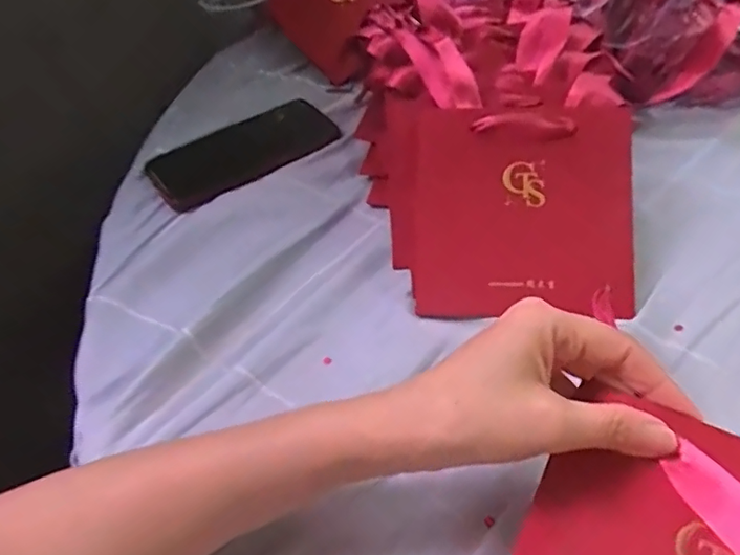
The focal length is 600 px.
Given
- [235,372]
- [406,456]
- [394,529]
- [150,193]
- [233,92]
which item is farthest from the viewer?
[233,92]

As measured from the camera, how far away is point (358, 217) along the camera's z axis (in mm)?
476

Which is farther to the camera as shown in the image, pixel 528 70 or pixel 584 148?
pixel 528 70

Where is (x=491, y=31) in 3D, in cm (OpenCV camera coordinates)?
(9.4, -19.1, 46.4)

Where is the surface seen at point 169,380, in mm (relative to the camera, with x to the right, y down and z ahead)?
(-125, 64, 373)

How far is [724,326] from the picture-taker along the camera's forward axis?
375 millimetres

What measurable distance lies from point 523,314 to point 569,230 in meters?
0.160

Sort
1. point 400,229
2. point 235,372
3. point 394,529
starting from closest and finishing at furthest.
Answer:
point 394,529
point 235,372
point 400,229

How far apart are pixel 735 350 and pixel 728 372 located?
0.019m

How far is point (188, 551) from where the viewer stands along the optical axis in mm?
263

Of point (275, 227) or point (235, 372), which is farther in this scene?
point (275, 227)

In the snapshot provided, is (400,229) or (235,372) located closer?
(235,372)

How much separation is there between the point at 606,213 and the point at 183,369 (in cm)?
28.9

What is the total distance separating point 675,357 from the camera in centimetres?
36.0

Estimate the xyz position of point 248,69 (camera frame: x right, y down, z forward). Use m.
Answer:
(-0.129, -0.222, 0.639)

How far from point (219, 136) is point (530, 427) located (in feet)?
1.414

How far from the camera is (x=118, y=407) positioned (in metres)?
0.367

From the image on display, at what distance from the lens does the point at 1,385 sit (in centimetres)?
67.4

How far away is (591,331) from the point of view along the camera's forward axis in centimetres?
25.0

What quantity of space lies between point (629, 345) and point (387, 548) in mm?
153

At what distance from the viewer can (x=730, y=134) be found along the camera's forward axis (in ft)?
1.667

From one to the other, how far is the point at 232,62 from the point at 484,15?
0.952 ft

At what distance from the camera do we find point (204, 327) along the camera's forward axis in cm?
39.4
